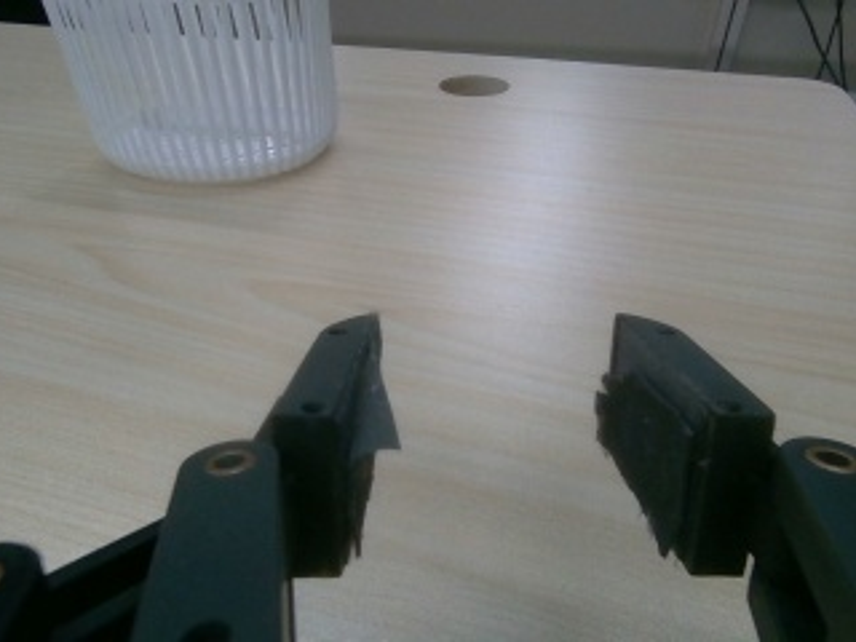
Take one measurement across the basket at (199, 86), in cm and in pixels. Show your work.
Real span ~ 12.4 cm
Opposite edges: (78, 90), (335, 90)
Span in pixels = 335 - 78 = 257 px
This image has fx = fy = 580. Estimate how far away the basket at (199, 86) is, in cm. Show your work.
Distance from the camera = focal length * real span / span in pixels = 580 * 12.4 / 257 = 28.0 cm
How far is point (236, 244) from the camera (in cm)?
24.4
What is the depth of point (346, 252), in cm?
23.7
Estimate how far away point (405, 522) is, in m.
0.145
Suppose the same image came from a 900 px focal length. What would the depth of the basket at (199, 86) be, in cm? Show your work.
Distance from the camera = focal length * real span / span in pixels = 900 * 12.4 / 257 = 43.4 cm
